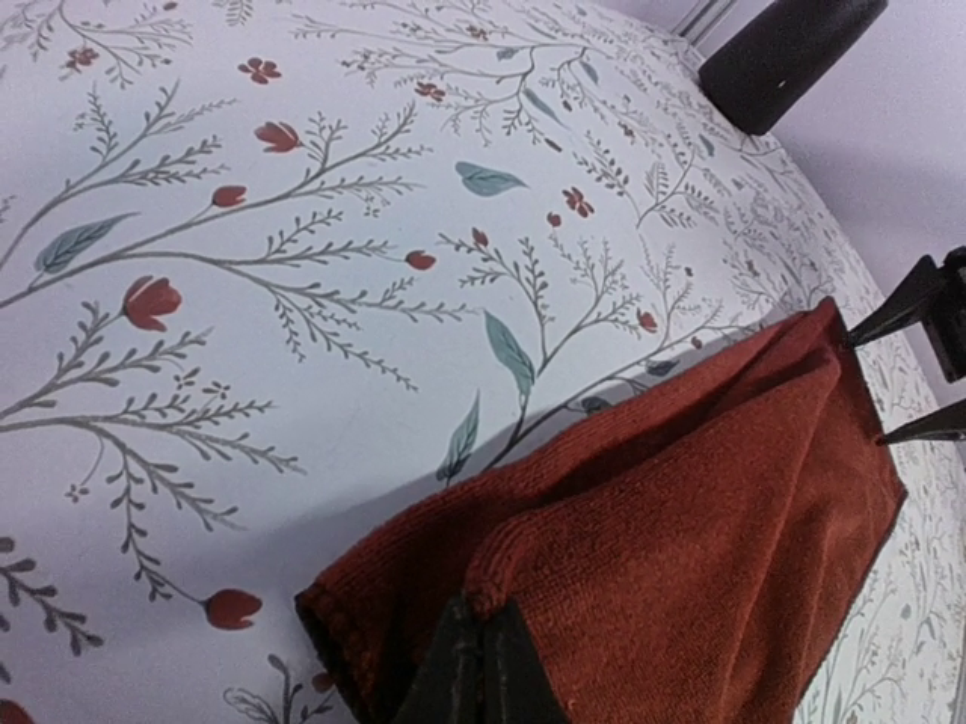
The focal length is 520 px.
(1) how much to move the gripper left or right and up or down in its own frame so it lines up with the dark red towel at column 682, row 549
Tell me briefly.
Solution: It's 6.1 cm to the right and 2.5 cm down.
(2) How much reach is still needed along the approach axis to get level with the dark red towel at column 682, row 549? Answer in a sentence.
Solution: Projected onto the approach axis, the distance from the fingertips to the dark red towel at column 682, row 549 comes to 3.8 cm.
